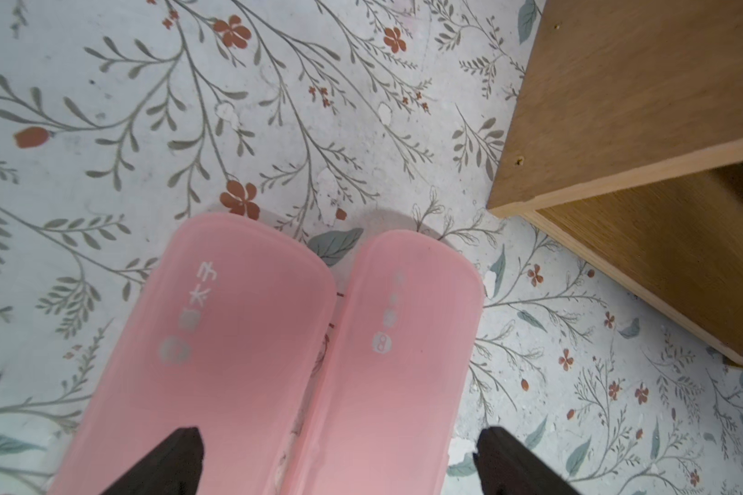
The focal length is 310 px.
The frosted pink pencil case at (361, 490): how far in front of the fingers, along the direction the hand points?
Answer: approx. 2.0 centimeters
In gripper terms, how much left/right and up/down until the tool tip points at the frosted pink pencil case at (361, 490)?
Answer: right 0.6 centimeters / down 6.0 centimeters
